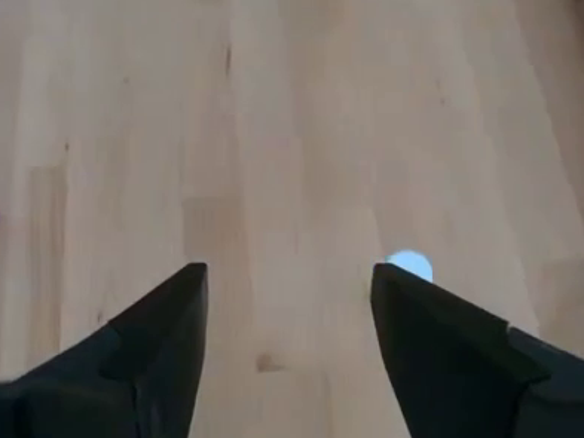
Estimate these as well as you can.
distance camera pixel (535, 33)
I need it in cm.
About 40.8 centimetres
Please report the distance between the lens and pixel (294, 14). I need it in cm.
About 41.9 centimetres
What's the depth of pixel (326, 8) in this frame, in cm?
About 42.1 centimetres
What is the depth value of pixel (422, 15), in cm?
About 41.6 centimetres
